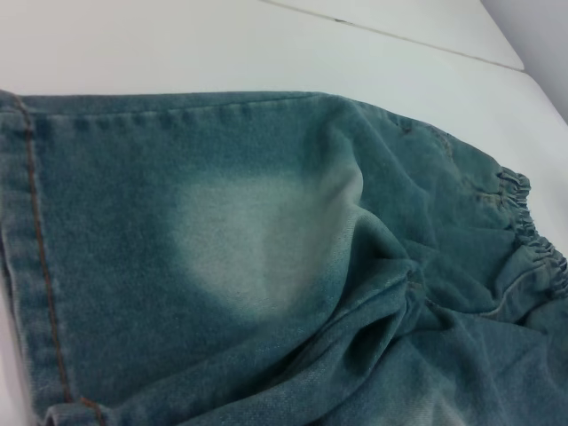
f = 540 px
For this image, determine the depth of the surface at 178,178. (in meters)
0.295m, roughly.
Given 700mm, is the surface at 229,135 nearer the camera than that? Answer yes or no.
yes
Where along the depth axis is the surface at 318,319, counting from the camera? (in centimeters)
Around 27.3cm.
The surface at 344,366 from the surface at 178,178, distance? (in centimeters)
My estimate is 13.2cm.
